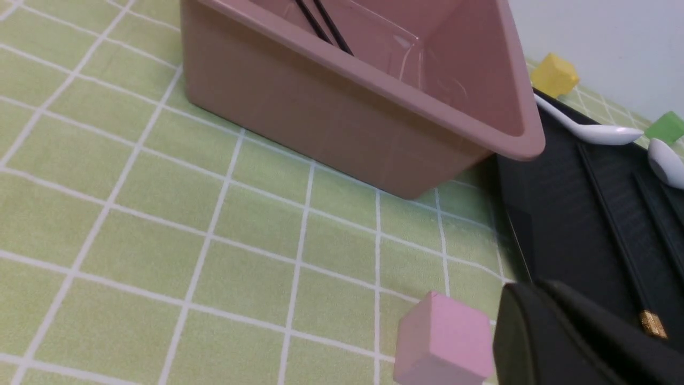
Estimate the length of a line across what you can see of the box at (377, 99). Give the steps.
Real size: about 20.9 cm
Edge pixels: (188, 99), (534, 99)
Size in pixels = 534 - 188 = 346 px
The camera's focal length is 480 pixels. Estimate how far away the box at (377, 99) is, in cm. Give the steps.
Depth = focal length * real size / size in pixels = 480 * 20.9 / 346 = 29.0 cm
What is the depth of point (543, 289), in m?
0.111
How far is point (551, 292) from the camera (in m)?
0.109
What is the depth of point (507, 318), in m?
0.107
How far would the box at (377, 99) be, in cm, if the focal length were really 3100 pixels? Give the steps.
Depth = focal length * real size / size in pixels = 3100 * 20.9 / 346 = 187.3 cm
